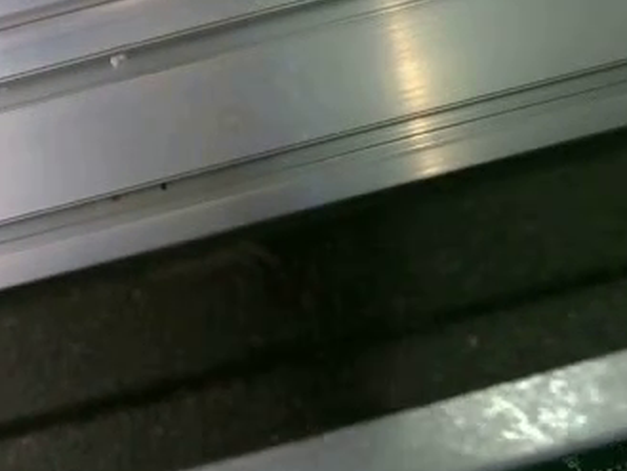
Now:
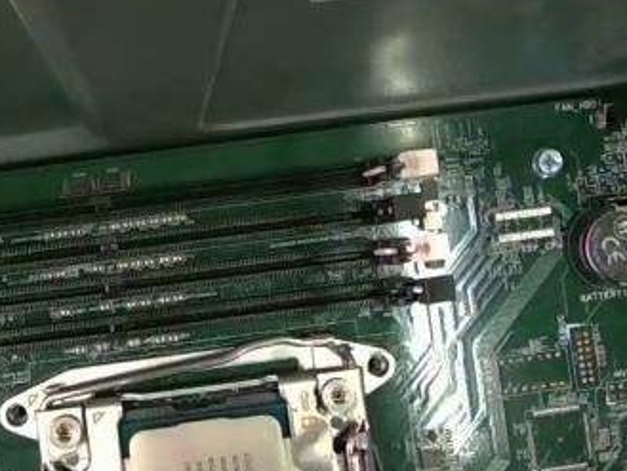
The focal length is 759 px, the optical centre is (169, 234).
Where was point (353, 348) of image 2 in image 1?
hidden
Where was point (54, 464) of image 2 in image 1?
out of view
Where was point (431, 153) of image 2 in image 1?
hidden
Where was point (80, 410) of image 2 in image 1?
out of view
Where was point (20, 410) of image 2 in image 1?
out of view
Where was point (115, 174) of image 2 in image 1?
hidden
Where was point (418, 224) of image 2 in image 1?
hidden
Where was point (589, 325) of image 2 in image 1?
out of view
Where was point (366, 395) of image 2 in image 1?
out of view
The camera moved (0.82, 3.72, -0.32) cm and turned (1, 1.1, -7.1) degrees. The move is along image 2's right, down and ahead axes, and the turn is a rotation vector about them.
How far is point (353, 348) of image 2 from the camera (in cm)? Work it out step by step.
Match in image 1: hidden, so can't triangulate
Depth: about 19.5 cm
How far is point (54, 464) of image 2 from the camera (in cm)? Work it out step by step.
Match in image 1: out of view, so can't triangulate
Depth: about 19.0 cm
